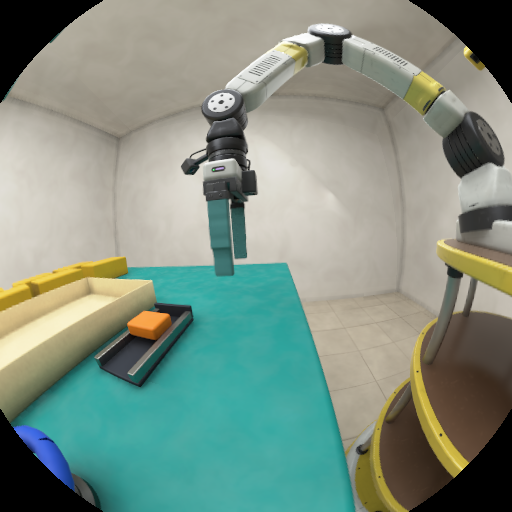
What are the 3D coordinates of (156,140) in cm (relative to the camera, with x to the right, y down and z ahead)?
(-138.0, -160.2, 185.9)

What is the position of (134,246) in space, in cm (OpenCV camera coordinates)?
(-173.0, -13.5, 215.0)

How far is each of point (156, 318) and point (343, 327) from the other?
5.276ft

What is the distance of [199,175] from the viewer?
6.261 ft

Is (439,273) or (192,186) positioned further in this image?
(192,186)

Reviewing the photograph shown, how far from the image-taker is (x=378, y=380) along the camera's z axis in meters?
0.736

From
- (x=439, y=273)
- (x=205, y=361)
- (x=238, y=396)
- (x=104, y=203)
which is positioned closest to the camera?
(x=238, y=396)

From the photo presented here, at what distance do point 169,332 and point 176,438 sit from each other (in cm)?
17.2

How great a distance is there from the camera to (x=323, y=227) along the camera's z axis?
1.890 meters

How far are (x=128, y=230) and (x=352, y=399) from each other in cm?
301.7

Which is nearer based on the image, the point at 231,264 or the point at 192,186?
the point at 231,264

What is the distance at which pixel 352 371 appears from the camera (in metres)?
0.883

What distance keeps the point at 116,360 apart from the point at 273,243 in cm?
186.5

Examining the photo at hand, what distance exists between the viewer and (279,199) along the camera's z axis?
74.14 inches

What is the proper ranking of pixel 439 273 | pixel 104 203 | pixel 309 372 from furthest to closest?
pixel 104 203 → pixel 439 273 → pixel 309 372

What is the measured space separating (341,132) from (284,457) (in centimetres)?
251.5

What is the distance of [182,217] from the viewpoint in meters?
2.015

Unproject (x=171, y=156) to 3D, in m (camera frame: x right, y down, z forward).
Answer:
(-1.088, -1.282, 1.889)

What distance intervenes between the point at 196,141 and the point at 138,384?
7.830 ft

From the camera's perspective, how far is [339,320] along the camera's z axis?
5.068 feet

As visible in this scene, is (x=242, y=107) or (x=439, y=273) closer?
(x=242, y=107)

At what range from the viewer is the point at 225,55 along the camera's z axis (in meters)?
0.901

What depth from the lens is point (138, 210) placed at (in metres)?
2.053
